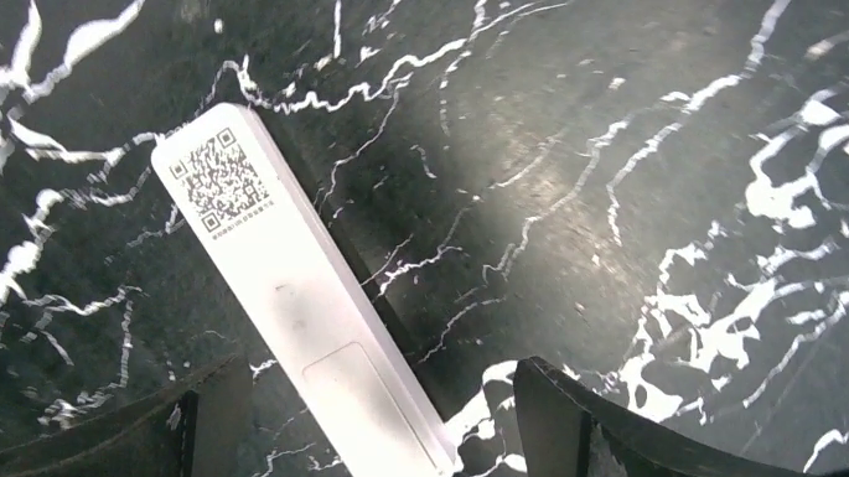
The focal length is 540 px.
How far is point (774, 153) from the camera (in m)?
0.178
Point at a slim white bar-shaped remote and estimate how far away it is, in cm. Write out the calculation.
Pixel: (218, 161)
Edge pixels: (262, 338), (356, 279)
Size in the image = √((356 − 262)² + (338 − 279)²) = 111 px
Physical size ≈ 3.8 cm
Distance from the camera = focal length × physical size / size in the image = 540 × 3.8 / 111 = 18.5 cm
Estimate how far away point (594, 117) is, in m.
0.180
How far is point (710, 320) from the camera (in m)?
0.193
